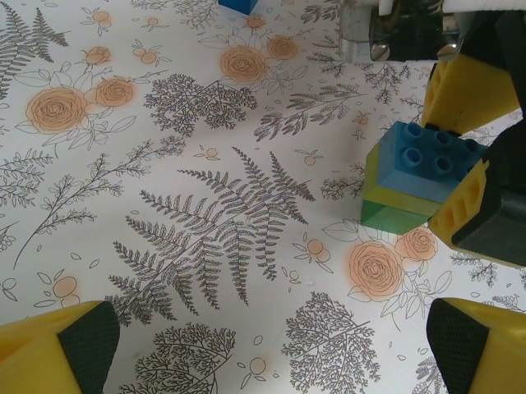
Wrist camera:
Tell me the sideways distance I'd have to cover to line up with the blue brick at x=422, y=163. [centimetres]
Right: 7.7 centimetres
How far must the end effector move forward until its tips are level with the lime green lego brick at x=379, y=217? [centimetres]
11.3 centimetres
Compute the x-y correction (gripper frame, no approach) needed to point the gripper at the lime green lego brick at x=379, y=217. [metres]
Right: 0.072 metres, down: 0.031 metres
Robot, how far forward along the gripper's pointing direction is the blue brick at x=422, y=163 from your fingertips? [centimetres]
8.3 centimetres
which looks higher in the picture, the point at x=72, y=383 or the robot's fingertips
The robot's fingertips
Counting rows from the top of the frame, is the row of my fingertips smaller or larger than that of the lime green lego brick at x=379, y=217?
Larger
